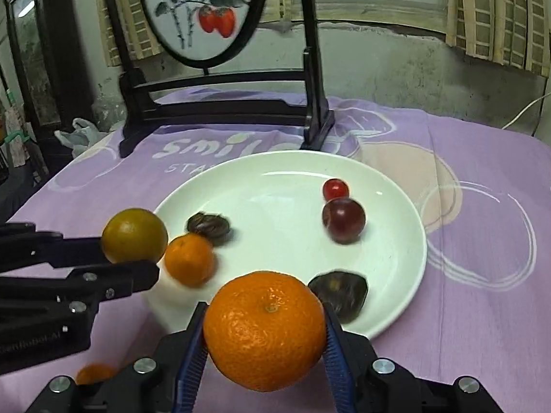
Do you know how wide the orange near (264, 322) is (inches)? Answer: 1.7 in
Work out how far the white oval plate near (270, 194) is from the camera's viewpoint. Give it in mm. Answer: 328 mm
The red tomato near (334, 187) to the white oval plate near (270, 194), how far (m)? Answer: 0.076 m
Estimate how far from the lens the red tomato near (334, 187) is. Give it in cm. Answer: 28.6 cm
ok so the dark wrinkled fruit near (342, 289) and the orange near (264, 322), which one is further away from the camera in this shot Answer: the dark wrinkled fruit
